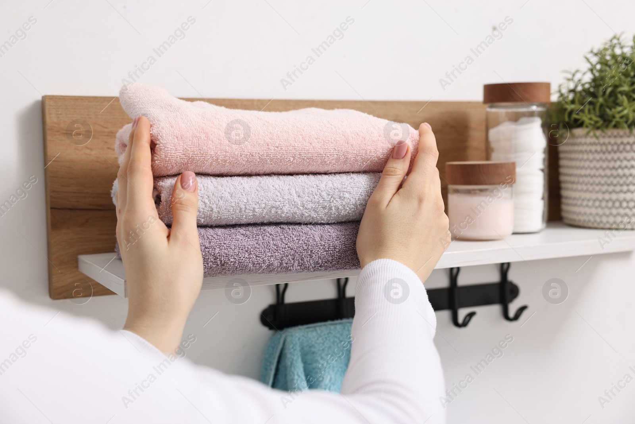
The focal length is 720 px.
<question>Depth estimate for the blue towel near (308, 357), please. A rough figure will do. Say it as you would aloud.</question>
<answer>Ninety-three centimetres</answer>
<question>What's the depth to pixel (63, 93)? A rough figure will do. Say it as you would aloud.</question>
<answer>Eighty-five centimetres</answer>
<question>How far apart, point to point, are the wooden jar lid near (480, 173) and the light gray towel near (273, 199)? A rough figure will do. Say it as you would aloud.</question>
<answer>Thirty centimetres</answer>
<question>Work out which of the light gray towel near (273, 199) and pixel (465, 320) is closer to the camera.</question>
<answer>The light gray towel near (273, 199)</answer>
<question>Depth estimate for the wooden jar lid near (480, 173), please. A rough figure will do. Say it as you would aloud.</question>
<answer>Ninety centimetres</answer>
<question>whether pixel (26, 246) is farther from the viewer than pixel (154, 314)
(Y/N)</question>
<answer>Y</answer>
